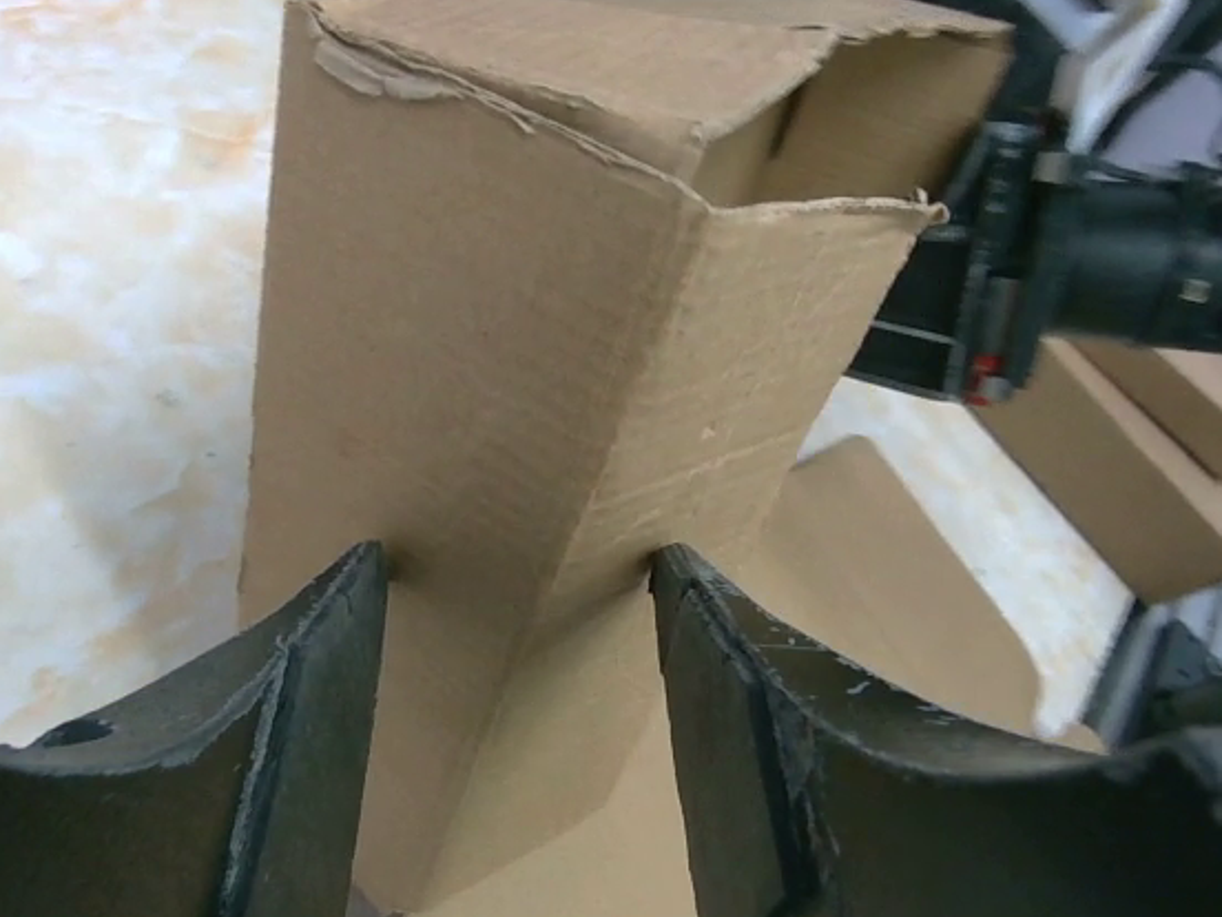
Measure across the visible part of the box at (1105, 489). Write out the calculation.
True size ≈ 7.8 cm
Endpoints: (1074, 521), (1162, 431)
Size in the image = √((1162 − 1074)² + (521 − 431)²) = 126 px
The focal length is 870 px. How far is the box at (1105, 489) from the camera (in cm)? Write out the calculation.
Depth = focal length × true size / size in the image = 870 × 7.8 / 126 = 53.9 cm
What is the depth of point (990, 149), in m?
0.285
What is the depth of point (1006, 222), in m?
0.291
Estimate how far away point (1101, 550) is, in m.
0.554
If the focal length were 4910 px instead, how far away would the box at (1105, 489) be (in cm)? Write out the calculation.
Depth = focal length × true size / size in the image = 4910 × 7.8 / 126 = 304.0 cm
